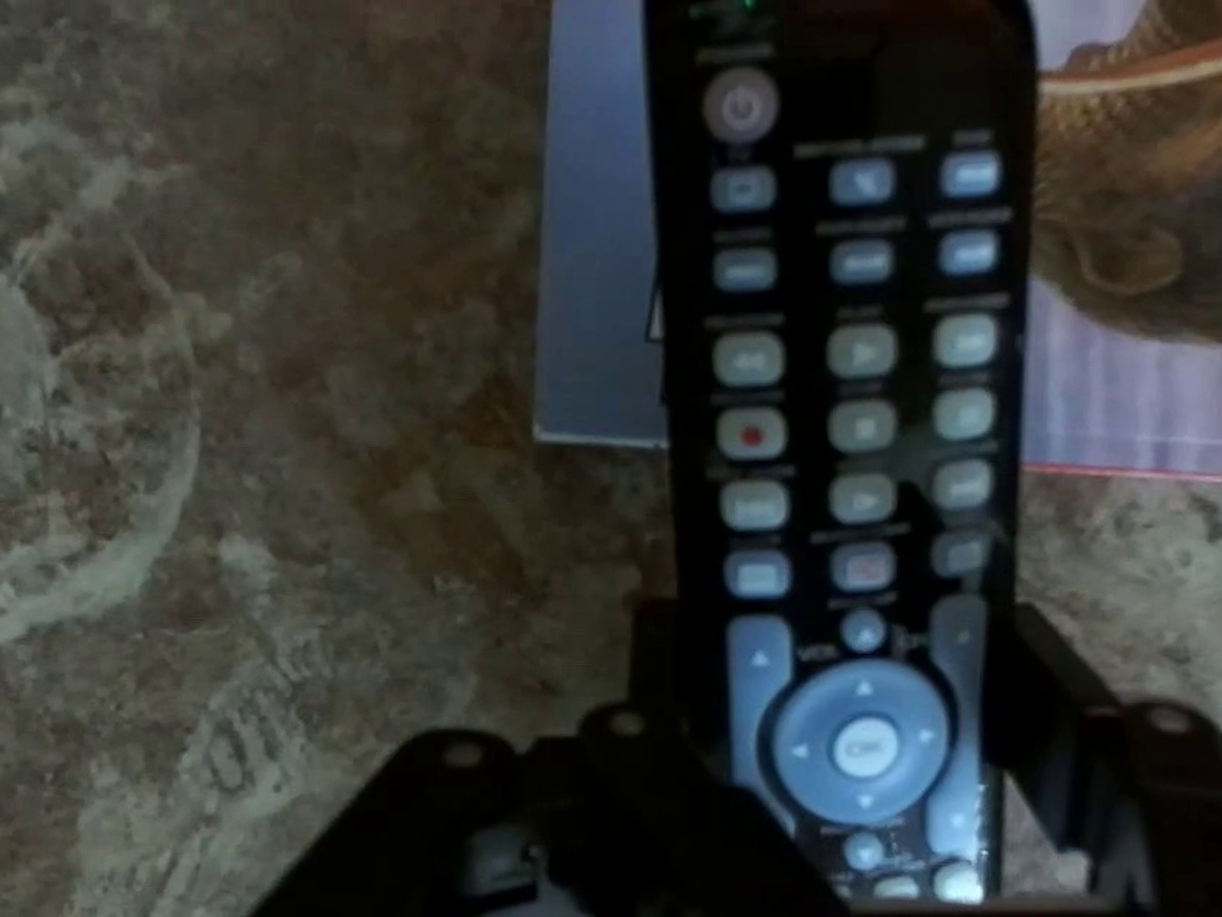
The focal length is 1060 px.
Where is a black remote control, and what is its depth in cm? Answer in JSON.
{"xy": [838, 106], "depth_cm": 12.3}
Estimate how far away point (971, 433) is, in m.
0.137
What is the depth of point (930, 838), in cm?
15.3
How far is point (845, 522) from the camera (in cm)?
13.9
